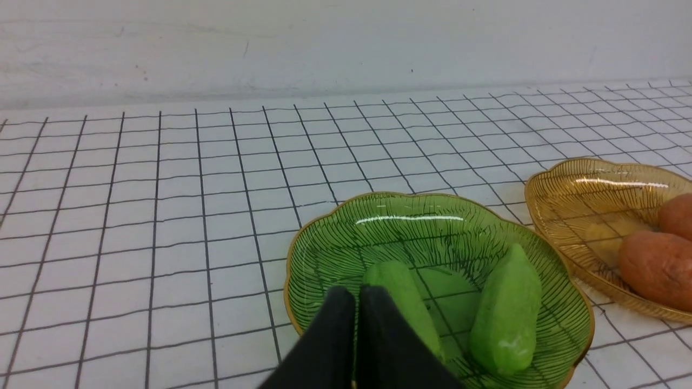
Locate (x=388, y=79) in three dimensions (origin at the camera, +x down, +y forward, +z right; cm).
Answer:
(-19.9, 80.1, 6.7)

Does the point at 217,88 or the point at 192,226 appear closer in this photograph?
the point at 192,226

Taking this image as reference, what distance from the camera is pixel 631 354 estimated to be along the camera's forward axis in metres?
0.41

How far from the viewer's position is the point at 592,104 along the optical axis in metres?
0.82

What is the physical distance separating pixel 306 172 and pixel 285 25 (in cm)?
25.5

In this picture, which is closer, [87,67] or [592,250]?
[592,250]

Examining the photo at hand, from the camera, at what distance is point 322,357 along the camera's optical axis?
82 millimetres

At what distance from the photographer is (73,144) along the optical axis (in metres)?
0.59

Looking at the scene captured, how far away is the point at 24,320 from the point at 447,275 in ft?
1.18

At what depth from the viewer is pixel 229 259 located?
1.505ft

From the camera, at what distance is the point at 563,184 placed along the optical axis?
0.56 m

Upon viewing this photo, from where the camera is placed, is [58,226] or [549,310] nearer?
[549,310]

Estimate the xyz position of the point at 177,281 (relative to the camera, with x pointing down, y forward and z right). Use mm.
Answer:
(72, 432, -150)

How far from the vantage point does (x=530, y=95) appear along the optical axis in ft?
2.71

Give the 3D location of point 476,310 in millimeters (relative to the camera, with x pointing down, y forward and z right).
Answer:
(96, 428, 112)

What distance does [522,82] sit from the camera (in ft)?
2.85

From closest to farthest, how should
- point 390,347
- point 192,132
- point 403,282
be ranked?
point 390,347
point 403,282
point 192,132

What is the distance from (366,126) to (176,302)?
0.38 metres

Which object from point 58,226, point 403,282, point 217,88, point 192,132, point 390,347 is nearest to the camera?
point 390,347

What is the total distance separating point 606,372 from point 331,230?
0.844 feet

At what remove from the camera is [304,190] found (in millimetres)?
555

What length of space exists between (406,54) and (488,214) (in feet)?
1.27

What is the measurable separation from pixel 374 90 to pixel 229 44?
238mm
